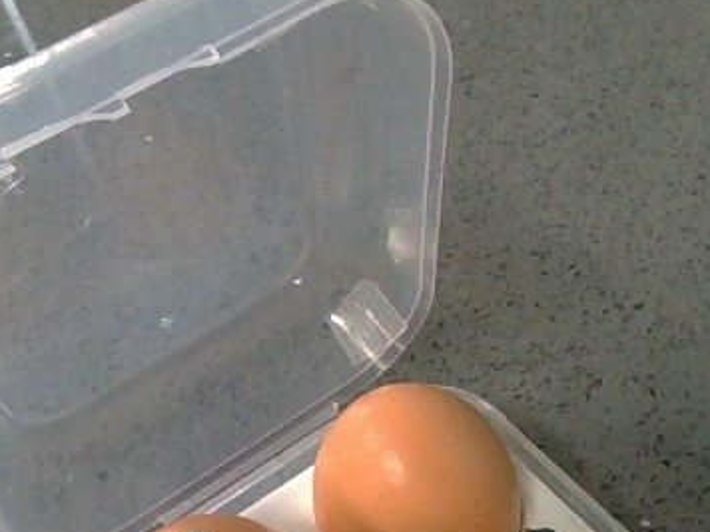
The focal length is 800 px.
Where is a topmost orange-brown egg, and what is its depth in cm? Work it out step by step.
Pixel: (417, 505)
Opposite edges: (314, 497), (519, 497)
Span in pixels = 519 - 314 = 205 px
Real span ~ 4.0 cm
Depth = focal length * real span / span in pixels = 800 * 4.0 / 205 = 15.6 cm
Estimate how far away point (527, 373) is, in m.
0.227
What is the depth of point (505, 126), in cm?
29.3
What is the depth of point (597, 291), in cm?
23.7
